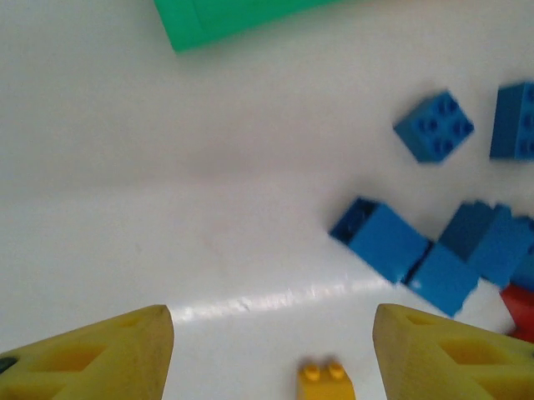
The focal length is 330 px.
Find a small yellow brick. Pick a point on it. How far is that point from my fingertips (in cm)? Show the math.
Where the fingertips would meet: pixel (272, 321), depth: about 9.4 cm
Small yellow brick: pixel (325, 382), depth: about 20.3 cm
Ahead = object depth - fingertip depth = 20.3 - 9.4 = 10.9 cm
Right of the fingertips: about 3.5 cm
Down from the fingertips: about 7.9 cm
Total distance = sqrt(ahead^2 + right^2 + down^2) = sqrt(10.9^2 + 3.5^2 + 7.9^2) = 13.9 cm
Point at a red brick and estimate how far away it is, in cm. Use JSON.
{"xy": [519, 312], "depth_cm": 22.5}
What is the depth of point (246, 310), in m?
0.204
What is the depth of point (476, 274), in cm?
19.1
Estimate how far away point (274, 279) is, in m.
0.205
